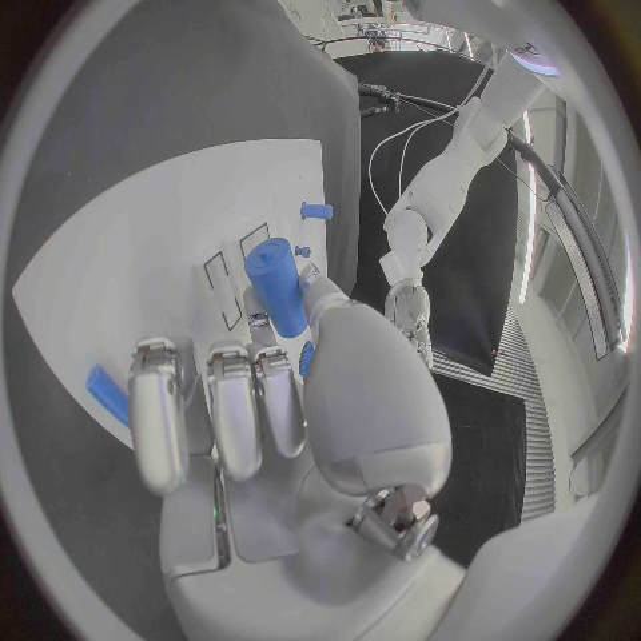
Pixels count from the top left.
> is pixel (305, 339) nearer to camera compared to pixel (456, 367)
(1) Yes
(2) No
(1) Yes
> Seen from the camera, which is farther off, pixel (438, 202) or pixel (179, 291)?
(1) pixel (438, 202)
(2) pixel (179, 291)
(1) pixel (438, 202)
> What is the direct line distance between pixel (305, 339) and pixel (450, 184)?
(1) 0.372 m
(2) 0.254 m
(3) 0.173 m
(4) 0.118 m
(1) 0.372 m
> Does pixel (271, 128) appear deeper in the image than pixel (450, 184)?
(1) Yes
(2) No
(2) No
